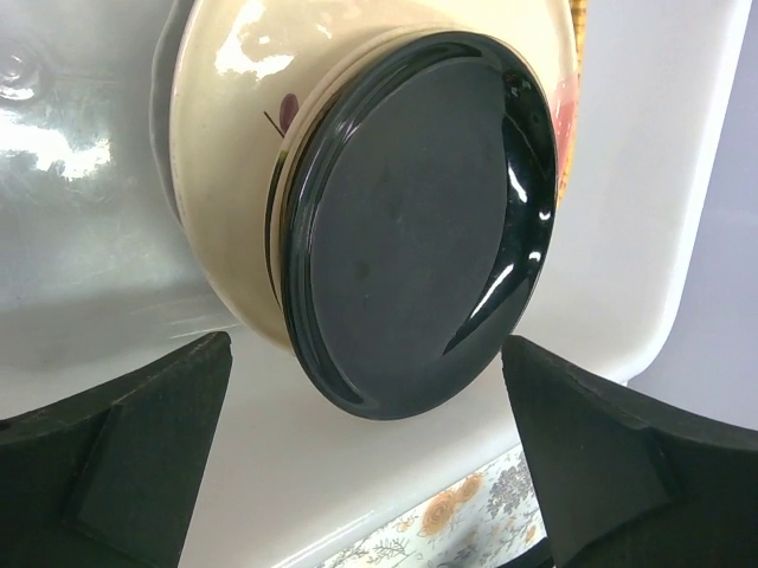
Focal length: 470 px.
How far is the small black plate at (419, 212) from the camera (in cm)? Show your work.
Real span ≈ 14.4 cm
Edge pixels: (419, 39), (419, 412)
Apparent span = 412 − 39 = 373 px
Depth = focal length × real span ÷ apparent span = 470 × 14.4 ÷ 373 = 18.1 cm
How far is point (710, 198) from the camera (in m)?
0.571
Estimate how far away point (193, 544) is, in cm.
13.9
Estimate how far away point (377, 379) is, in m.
0.185
